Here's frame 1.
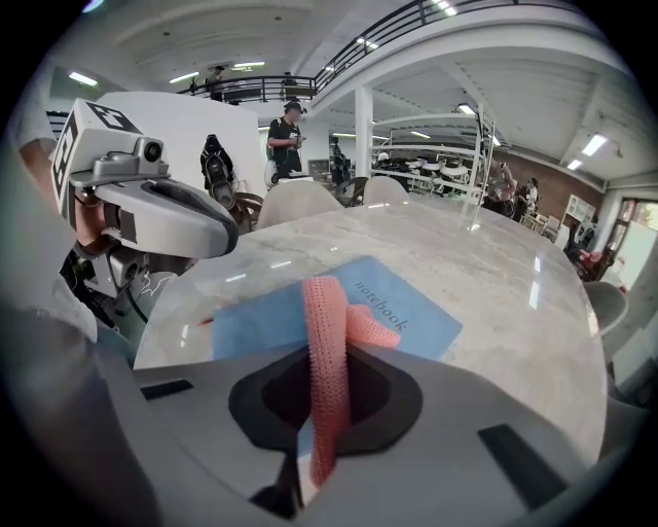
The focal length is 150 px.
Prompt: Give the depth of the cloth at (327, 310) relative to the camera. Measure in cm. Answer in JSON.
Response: {"estimate_cm": 9.2}

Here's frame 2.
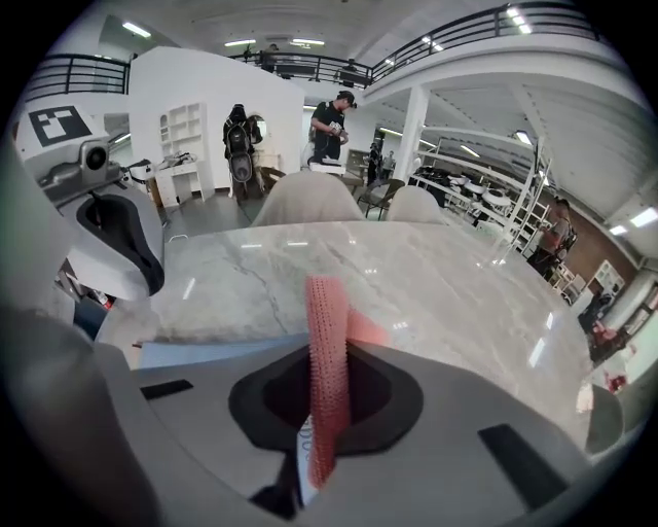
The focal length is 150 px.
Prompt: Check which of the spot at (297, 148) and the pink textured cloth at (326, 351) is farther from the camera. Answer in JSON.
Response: {"estimate": "spot at (297, 148)"}

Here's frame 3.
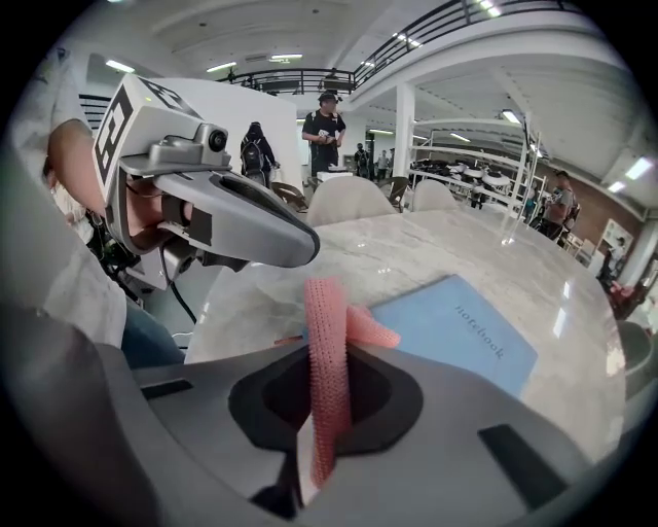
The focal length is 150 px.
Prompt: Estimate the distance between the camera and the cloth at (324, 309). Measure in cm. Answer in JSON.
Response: {"estimate_cm": 9.2}

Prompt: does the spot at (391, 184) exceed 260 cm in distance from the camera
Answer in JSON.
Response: {"estimate": false}

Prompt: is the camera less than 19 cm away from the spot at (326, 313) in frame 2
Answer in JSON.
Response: {"estimate": true}

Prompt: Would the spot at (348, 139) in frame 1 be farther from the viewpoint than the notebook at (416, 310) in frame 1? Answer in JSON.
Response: {"estimate": true}

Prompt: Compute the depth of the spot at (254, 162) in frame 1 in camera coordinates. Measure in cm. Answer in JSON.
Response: {"estimate_cm": 264.7}

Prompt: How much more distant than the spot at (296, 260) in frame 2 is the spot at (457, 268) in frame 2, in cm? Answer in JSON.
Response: {"estimate_cm": 4.2}

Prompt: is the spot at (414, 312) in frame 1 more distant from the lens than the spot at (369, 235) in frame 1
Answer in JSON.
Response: {"estimate": false}

